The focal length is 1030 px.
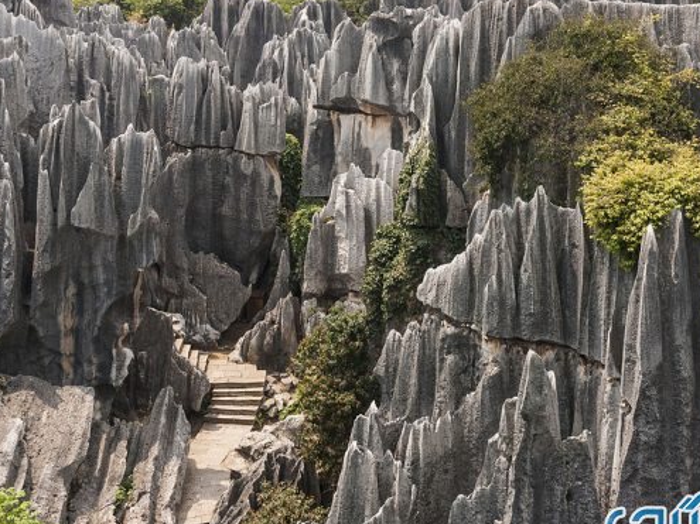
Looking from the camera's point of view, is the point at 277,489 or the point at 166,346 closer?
the point at 277,489

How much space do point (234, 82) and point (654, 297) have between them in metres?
25.2

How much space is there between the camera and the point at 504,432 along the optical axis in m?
15.1

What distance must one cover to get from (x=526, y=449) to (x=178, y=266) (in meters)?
17.4

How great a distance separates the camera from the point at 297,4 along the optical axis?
45619mm

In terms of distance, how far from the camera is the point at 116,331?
23776 mm

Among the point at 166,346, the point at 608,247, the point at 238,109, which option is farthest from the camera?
the point at 238,109

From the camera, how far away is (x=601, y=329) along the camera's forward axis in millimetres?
16407

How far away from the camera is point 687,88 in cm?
1933

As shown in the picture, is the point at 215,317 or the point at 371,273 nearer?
the point at 371,273

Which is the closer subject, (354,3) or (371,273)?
(371,273)

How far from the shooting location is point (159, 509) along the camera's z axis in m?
20.9

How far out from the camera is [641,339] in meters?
14.6

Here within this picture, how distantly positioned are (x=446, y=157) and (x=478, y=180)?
4.37 ft

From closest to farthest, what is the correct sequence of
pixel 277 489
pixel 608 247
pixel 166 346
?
1. pixel 608 247
2. pixel 277 489
3. pixel 166 346

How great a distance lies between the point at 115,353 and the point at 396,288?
6799 millimetres

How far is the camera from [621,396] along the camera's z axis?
50.0 ft

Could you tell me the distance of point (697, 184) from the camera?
15.4 metres

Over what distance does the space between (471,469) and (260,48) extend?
25.1 meters

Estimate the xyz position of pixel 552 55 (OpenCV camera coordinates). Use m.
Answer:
(3.99, -4.08, 20.11)

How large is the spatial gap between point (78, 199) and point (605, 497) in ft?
44.1

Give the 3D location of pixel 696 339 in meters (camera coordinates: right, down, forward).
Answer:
(5.07, 1.14, 14.84)

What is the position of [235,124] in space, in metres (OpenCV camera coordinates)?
(-3.48, -4.18, 31.45)
